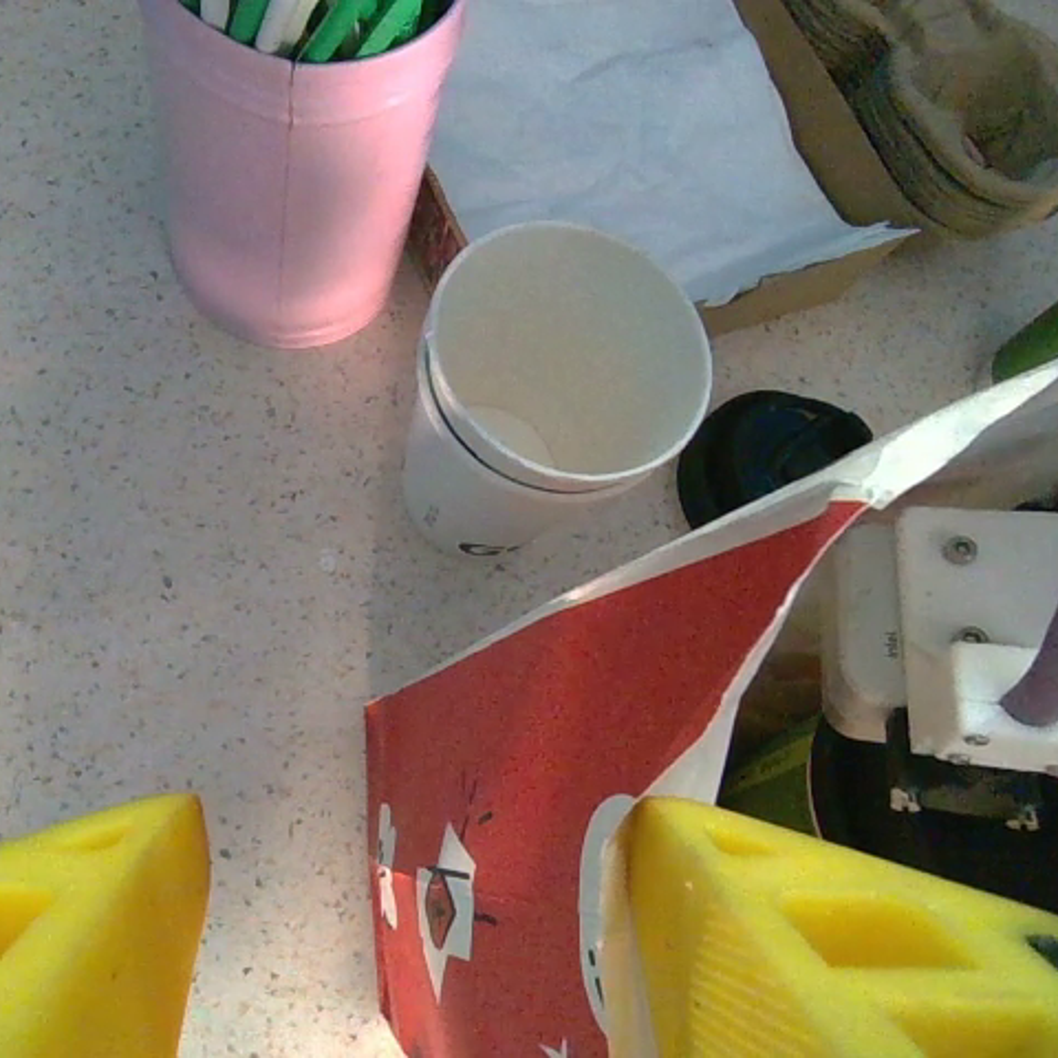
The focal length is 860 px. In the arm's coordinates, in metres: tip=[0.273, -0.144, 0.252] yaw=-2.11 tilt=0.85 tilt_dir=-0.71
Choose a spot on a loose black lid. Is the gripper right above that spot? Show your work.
Loose black lid: at (779, 452)
Where the gripper would land: (294, 846)
Error right in the picture ≈ 0.198 m
Error up in the picture ≈ 0.162 m
Picture right, in the arm's axes = (cos(yaw), sin(yaw)) = (cos(-2.11), sin(-2.11)) = (-0.513, -0.858)
Picture up, in the arm's axes = (-sin(yaw), cos(yaw)) = (0.858, -0.513)
Move = error right × picture right + error up × picture up = 0.198 × (-0.513, -0.858) + 0.162 × (0.858, -0.513) = (0.037, -0.253) m
New position = tip + move = (0.273, -0.144) + (0.037, -0.253) = (0.310, -0.397) m
Distance to move = √(0.037² + (-0.253)²) = 0.256 m
Lined up (within 0.02 m)? 0.256 ≥ 0.02, so no
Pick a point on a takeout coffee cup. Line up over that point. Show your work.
Takeout coffee cup: at (560, 384)
Where the gripper would land: (294, 846)
Error right in the picture ≈ 0.087 m
Error up in the picture ≈ 0.164 m
Picture right, in the arm's axes = (cos(yaw), sin(yaw)) = (cos(-2.11), sin(-2.11)) = (-0.513, -0.858)
Picture up, in the arm's axes = (-sin(yaw), cos(yaw)) = (0.858, -0.513)
Move = error right × picture right + error up × picture up = 0.087 × (-0.513, -0.858) + 0.164 × (0.858, -0.513) = (0.096, -0.159) m
New position = tip + move = (0.273, -0.144) + (0.096, -0.159) = (0.369, -0.303) m
Distance to move = √(0.096² + (-0.159)²) = 0.186 m
Lined up before the move (within 0.02 m)? 0.186 ≥ 0.02, so no
